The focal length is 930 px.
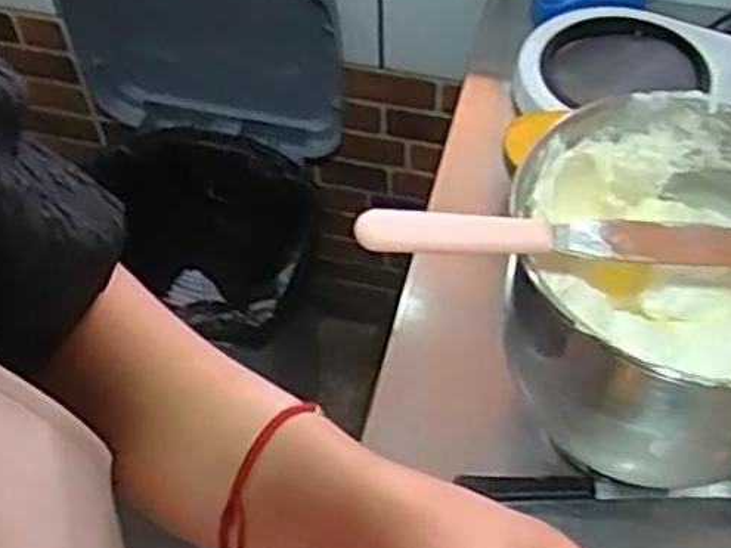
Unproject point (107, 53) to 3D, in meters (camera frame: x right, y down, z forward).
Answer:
(-0.344, -0.295, 1.275)

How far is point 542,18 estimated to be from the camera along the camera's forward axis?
1019 millimetres

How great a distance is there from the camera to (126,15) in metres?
1.225

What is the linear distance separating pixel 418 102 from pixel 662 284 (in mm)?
685

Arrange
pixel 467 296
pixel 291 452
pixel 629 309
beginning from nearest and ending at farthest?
pixel 291 452
pixel 629 309
pixel 467 296

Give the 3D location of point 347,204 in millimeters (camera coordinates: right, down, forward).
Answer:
(-26, -104, 1403)

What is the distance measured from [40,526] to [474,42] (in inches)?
37.68

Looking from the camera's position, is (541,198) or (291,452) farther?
(541,198)

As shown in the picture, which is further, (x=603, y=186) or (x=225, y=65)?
(x=225, y=65)

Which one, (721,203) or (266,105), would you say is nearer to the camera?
(721,203)

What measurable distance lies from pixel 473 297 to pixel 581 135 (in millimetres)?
870

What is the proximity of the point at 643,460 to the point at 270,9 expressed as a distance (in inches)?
30.86

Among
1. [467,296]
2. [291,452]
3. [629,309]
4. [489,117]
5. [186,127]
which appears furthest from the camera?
[467,296]

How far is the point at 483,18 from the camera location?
3.549 ft

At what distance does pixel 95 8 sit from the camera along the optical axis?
122.8cm

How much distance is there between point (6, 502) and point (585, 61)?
2.805ft

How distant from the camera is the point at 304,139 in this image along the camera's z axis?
4.332 feet

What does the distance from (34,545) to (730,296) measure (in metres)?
0.489

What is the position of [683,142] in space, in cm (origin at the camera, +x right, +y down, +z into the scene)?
(22.1, -9.1, 63.3)

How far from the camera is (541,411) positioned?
603mm

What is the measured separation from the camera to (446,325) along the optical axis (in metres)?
1.504

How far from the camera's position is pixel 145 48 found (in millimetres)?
1257

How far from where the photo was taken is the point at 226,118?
1319mm
